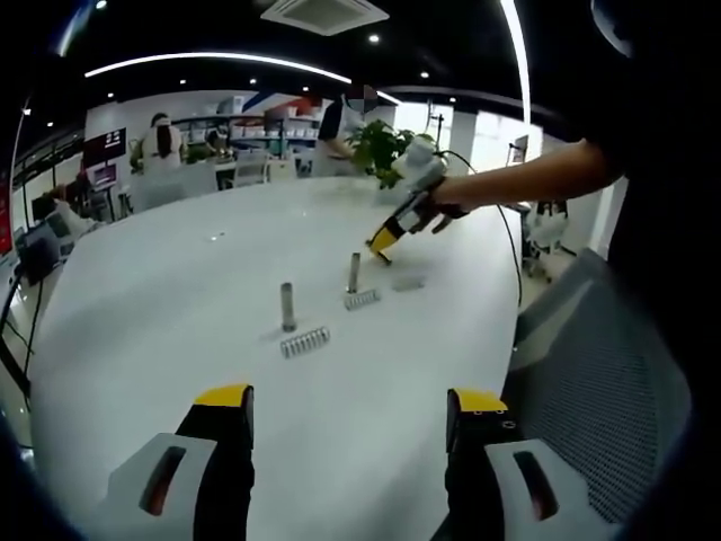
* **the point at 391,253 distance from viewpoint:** 18.6 in
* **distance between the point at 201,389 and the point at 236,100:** 219.0 in
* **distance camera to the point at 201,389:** 6.6 in
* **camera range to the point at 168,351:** 7.6 in
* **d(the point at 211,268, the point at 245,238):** 5.6 in
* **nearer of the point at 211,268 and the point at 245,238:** The point at 211,268
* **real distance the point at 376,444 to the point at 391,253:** 14.6 in
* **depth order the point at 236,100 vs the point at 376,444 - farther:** The point at 236,100
